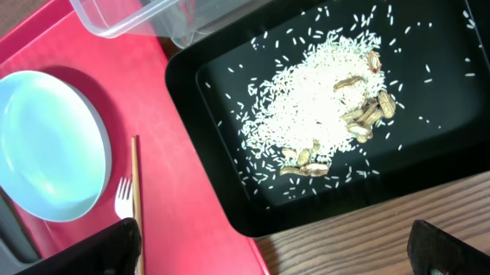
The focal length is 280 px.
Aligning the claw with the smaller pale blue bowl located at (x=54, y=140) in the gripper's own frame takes 27.1 cm left and 8.2 cm down.
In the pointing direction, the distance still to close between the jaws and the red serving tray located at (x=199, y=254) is 16.6 cm.
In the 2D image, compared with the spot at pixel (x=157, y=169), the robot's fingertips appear lower.
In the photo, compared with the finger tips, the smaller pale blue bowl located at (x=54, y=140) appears higher.
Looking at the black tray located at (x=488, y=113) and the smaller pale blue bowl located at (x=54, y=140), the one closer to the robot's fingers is the black tray.
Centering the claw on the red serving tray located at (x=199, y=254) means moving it 8.9 cm left and 20.0 cm down.
